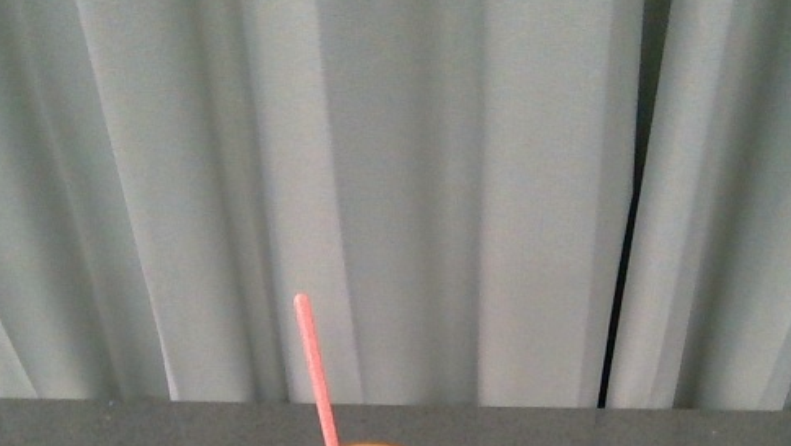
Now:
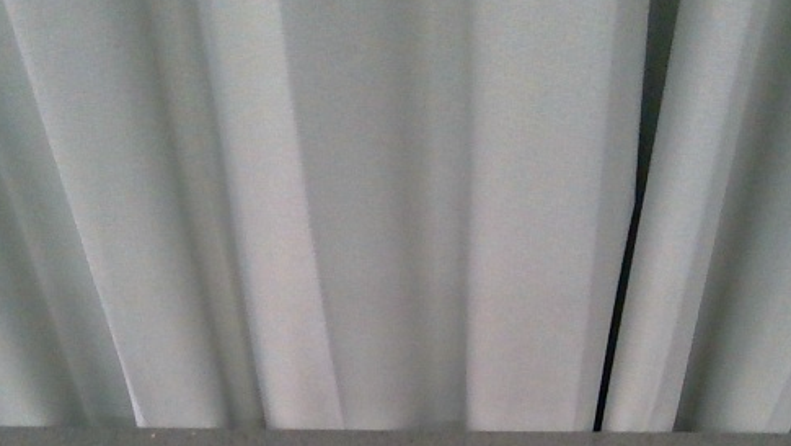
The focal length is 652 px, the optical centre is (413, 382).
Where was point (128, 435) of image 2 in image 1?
[162, 406]
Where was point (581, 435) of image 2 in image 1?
[585, 411]
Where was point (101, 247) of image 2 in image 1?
[148, 227]
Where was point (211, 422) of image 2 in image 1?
[239, 396]
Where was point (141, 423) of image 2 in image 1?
[174, 397]
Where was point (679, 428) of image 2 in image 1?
[678, 402]
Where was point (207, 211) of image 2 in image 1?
[243, 198]
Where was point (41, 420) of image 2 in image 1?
[82, 393]
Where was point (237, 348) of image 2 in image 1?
[265, 328]
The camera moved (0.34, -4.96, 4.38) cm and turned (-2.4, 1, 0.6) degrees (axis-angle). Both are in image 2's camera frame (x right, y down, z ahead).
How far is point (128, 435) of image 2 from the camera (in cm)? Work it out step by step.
Match in image 1: (162, 406)
Lens distortion: small
Without the rotation = (162, 406) rotated by (2.4, -1, -0.6) degrees = (149, 381)
Parallax in y = 381 − 435 = -54 px
Pixels from centre = 381 − 382 = -1 px
Depth = (focal length × move down − pixels from centre × move ahead) / parallax = (652 × (-4.96) − (-1) × 4.38) / (-54) = (-3233.92 − (-4.38)) / (-54) = -3229.54 / (-54) = 59.8 cm
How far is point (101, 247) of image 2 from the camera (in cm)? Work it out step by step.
Match in image 1: (148, 227)
Lens distortion: small
Without the rotation = (148, 227) rotated by (2.4, -1, -0.6) degrees = (130, 199)
Parallax in y = 199 − 247 = -48 px
Pixels from centre = 199 − 382 = -183 px
Depth = (focal length × move down − pixels from centre × move ahead) / parallax = (652 × (-4.96) − (-183) × 4.38) / (-48) = (-3233.92 − (-801.54)) / (-48) = -2432.38 / (-48) = 50.7 cm
